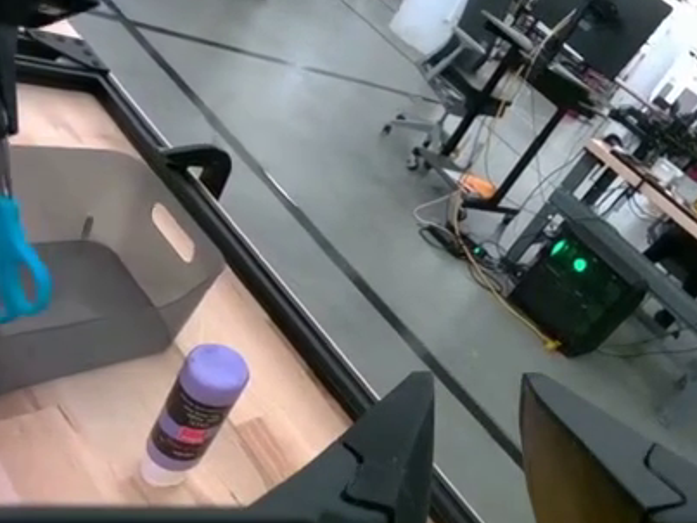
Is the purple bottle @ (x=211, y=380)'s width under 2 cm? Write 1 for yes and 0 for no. 0
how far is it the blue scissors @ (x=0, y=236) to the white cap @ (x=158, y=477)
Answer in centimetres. Around 16.1 cm
